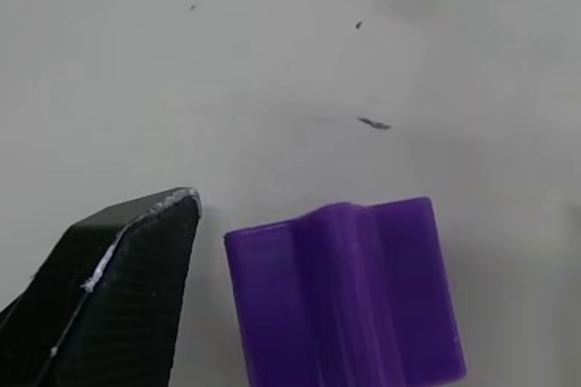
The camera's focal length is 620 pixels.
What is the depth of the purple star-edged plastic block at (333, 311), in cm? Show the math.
Physical size ≈ 3.1 cm
Endpoints: (239, 328), (448, 291)
Apparent size = √((448 - 239)² + (328 - 291)²) = 212 px
Distance from the camera = focal length · physical size / apparent size = 620 · 3.1 / 212 = 9.1 cm
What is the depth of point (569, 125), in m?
0.120
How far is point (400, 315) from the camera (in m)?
0.089
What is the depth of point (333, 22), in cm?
12.2
